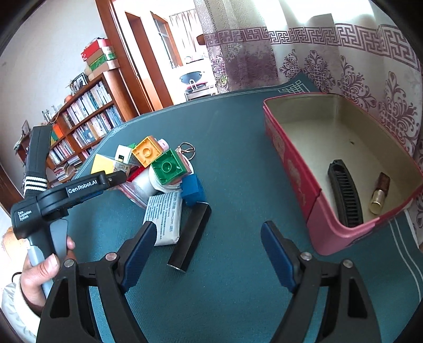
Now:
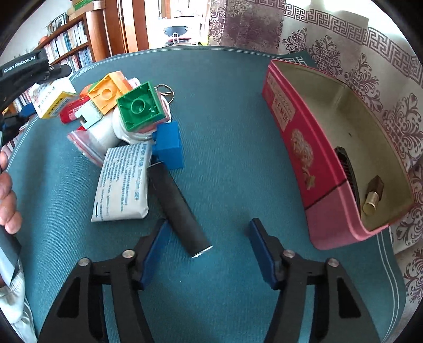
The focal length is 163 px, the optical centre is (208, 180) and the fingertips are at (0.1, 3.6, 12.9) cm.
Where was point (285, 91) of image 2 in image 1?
[276, 128]
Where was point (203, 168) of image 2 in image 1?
[221, 205]
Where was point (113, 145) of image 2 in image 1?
[153, 194]
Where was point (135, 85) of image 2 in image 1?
[163, 146]
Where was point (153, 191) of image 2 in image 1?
[184, 225]
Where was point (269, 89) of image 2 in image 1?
[268, 127]
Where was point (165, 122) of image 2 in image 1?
[189, 174]
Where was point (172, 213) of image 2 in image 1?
[198, 239]
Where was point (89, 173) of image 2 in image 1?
[136, 214]
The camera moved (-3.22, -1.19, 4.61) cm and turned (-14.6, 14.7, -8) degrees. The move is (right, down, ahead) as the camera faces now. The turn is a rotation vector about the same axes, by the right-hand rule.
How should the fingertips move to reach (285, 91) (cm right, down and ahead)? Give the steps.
In image 1: (276, 128)
Lens distortion: too large to triangulate
Estimated depth ≈ 14.5 cm
Right of the camera ≈ 8.5 cm
Down from the camera ≈ -9.8 cm
From the fingertips = (right, down, depth) - fingertips = (8.5, -9.8, 14.5) - (0.1, 3.6, 12.9) = (8.4, -13.4, 1.6) cm
Between the fingers? no
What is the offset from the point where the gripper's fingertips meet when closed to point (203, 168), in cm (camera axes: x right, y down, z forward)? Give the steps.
In image 1: (221, 205)
Lens distortion: small
Corrected for the turn = (221, 205) rotated by (14.6, -14.7, 8) degrees = (178, 162)
Shift in x = 178 - 203 = -25 px
Pixels from centre = 178 - 208 = -30 px
Depth = (focal length · move right - pixels from centre · move ahead) / shift = (163 · (-3.22) - (-30) · 4.61) / (-25) = (-524.86 - (-138.3)) / (-25) = -386.56 / (-25) = 15.5 cm
Right of the camera = (x - centre x) · depth / focal length = (203 - 208) · 15.5 / 163 = -0.5 cm
Down from the camera = (y - centre y) · depth / focal length = (168 - 180) · 15.5 / 163 = -1.1 cm
From the fingertips = (right, down, depth) - fingertips = (-0.5, -1.1, 15.5) - (0.1, 3.6, 12.9) = (-0.6, -4.7, 2.6) cm
Between the fingers? no
